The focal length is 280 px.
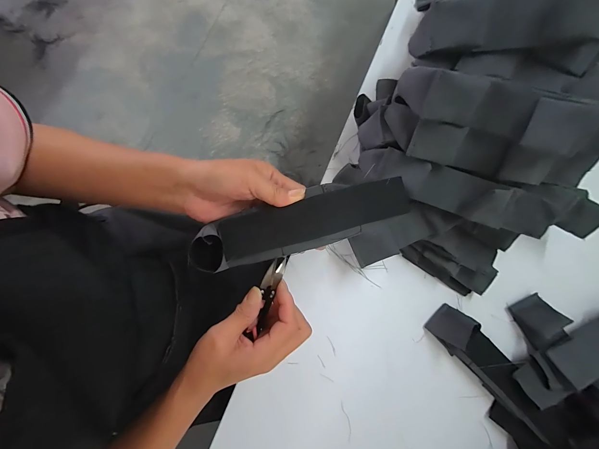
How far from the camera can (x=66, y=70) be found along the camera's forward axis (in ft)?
4.981

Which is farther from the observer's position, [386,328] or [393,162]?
[386,328]

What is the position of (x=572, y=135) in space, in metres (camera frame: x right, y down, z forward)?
(0.249, -0.081, 0.252)

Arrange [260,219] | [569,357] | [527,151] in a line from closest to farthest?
[260,219] → [527,151] → [569,357]

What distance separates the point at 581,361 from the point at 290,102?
1307 millimetres

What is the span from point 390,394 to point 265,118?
1246 mm

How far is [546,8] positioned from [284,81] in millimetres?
1256

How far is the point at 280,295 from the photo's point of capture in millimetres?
251

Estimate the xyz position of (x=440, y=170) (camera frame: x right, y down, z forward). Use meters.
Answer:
(0.156, -0.059, 0.304)

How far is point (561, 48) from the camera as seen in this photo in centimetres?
26.7

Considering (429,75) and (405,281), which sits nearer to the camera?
(429,75)

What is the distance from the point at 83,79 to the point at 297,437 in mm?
1914

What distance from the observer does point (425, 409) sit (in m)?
0.357

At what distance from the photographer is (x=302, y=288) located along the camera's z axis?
399mm

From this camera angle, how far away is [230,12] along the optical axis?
144.8cm

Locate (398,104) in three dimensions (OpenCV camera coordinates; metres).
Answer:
(0.109, -0.133, 0.305)

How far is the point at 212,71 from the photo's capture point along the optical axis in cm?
139.8

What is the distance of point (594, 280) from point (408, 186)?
1.142 feet

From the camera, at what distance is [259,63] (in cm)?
137.9

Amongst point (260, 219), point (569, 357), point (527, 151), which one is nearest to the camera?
point (260, 219)

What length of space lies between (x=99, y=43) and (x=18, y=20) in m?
0.516

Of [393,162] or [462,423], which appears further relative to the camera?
[462,423]

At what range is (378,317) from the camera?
38.4cm
